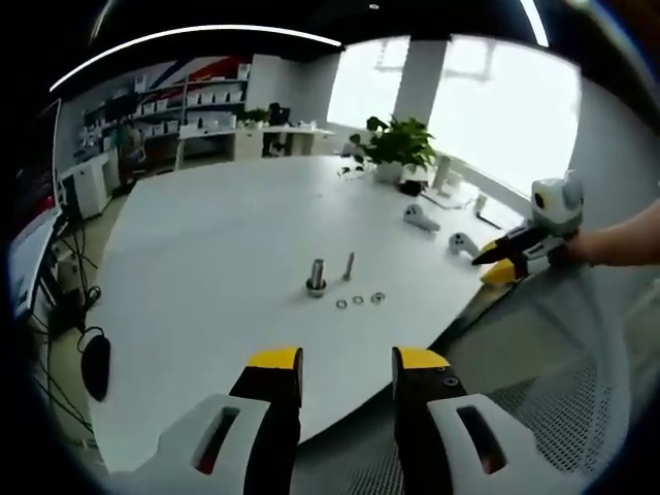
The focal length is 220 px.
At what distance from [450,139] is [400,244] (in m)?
2.413

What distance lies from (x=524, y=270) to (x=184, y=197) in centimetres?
92.6

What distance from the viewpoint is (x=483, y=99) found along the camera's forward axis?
66.26 inches

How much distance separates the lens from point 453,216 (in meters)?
0.889

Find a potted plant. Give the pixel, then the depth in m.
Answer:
(397,144), 0.926 m

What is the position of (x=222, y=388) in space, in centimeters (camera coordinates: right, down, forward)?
(-15.8, 17.6, 21.2)

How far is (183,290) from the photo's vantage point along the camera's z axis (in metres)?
0.323

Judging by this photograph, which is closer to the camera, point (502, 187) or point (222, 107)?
point (502, 187)

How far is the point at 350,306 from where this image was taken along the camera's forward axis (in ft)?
1.234

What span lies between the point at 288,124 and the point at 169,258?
4135 mm

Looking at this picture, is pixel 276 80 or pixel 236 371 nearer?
pixel 236 371

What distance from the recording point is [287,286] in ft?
1.277

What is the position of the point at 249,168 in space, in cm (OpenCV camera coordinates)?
(-46.4, -41.1, 94.8)

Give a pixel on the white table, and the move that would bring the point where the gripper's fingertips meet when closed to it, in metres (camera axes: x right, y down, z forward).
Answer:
(206, 258), offset (-0.290, -0.038, 0.279)

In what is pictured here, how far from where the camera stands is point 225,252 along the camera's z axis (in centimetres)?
43.2

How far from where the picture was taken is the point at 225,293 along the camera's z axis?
0.344 meters

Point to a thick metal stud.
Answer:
(316, 276)

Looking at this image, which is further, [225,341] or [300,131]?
[300,131]

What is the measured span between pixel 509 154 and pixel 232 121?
3832 mm

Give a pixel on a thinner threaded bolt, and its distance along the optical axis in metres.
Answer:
(349, 266), 0.414 metres

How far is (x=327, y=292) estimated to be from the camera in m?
0.395
